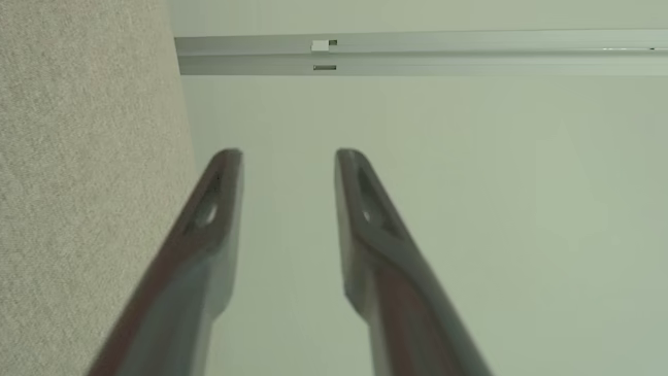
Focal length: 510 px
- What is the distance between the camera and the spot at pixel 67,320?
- Somewhere near 22 centimeters.
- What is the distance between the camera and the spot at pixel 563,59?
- Somewhere near 67 centimeters.
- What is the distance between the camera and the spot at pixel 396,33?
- Somewhere near 64 centimeters.
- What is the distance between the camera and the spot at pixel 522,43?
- Somewhere near 66 centimeters.
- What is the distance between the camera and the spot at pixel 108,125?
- Somewhere near 25 centimeters.
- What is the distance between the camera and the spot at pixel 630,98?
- Somewhere near 70 centimeters.
